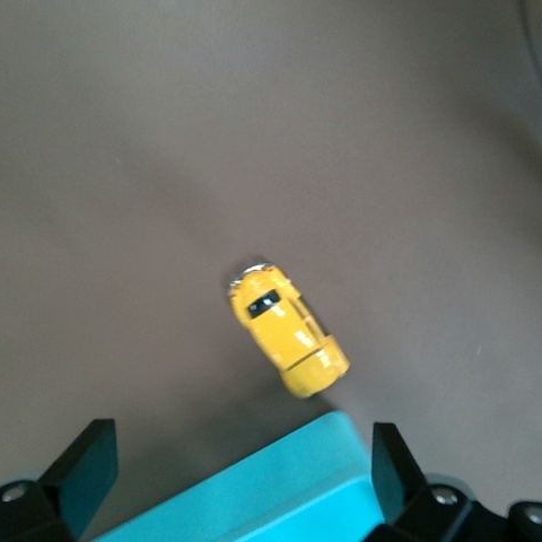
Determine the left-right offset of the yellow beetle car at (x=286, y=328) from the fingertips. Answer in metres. right by 0.019 metres
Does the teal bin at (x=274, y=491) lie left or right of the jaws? right
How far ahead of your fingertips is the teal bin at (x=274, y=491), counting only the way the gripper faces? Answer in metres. ~0.107 metres
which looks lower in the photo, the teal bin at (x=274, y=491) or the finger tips the teal bin at (x=274, y=491)
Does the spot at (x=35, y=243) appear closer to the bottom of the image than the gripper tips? no
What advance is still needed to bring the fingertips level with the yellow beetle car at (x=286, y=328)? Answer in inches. ~5.7 inches
